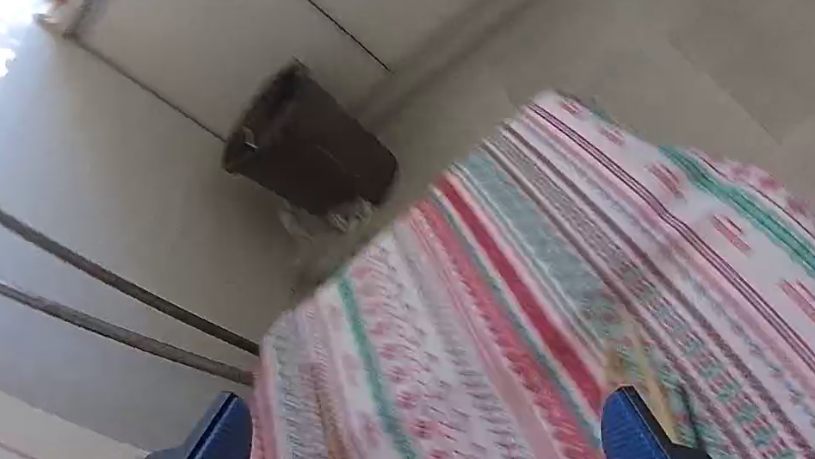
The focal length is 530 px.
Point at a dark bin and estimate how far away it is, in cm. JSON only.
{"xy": [297, 143], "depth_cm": 93.6}
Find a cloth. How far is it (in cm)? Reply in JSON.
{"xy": [454, 350], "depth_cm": 41.5}
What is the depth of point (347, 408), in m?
0.466
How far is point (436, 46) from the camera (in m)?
1.139
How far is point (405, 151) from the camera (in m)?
1.135
